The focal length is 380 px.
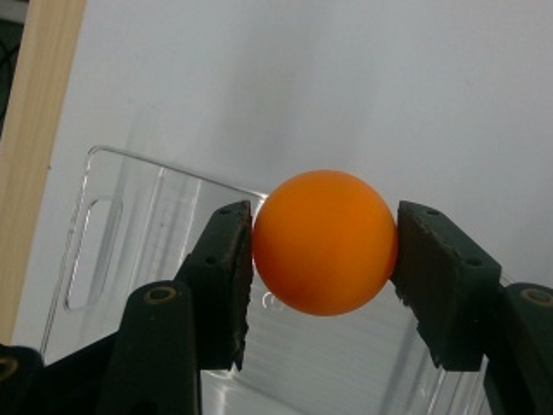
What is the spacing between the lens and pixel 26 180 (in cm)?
40.2

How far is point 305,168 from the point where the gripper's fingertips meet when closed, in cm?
17.5

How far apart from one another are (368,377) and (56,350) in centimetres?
30.3

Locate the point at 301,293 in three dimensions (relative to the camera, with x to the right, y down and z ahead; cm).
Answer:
(0.6, 2.0, 8.6)

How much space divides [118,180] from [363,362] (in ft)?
0.846

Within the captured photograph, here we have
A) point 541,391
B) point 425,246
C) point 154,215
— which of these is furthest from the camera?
point 154,215

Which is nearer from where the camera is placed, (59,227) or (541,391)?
(541,391)

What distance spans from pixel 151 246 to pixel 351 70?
0.721 ft

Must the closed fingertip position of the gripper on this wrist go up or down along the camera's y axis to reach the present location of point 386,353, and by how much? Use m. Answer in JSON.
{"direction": "down", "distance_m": 0.097}

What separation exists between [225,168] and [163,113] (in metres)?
0.077

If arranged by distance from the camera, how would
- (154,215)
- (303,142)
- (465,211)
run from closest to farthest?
1. (465,211)
2. (303,142)
3. (154,215)

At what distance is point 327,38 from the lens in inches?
10.91

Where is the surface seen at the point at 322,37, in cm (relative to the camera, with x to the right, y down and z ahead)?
(3.4, -12.7, 27.8)

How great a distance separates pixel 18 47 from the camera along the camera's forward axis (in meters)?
1.370

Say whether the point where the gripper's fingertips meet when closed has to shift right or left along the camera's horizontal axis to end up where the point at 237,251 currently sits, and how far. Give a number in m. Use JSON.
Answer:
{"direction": "left", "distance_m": 0.023}

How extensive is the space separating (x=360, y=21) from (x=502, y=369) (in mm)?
264

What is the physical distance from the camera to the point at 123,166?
0.341m

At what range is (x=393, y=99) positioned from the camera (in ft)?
0.859

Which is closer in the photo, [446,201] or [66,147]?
[446,201]

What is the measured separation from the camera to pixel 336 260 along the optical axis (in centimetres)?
8.3

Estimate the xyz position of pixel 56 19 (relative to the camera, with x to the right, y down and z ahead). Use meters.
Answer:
(-0.224, -0.191, 0.389)

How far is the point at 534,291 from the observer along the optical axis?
6.6cm

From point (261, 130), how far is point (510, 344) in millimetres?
255

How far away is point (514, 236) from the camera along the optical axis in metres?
0.237

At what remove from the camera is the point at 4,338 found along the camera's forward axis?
0.423m

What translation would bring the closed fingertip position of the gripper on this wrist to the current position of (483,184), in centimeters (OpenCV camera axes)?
(12.3, -2.3, 13.0)

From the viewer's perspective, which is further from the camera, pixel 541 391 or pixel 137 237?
pixel 137 237
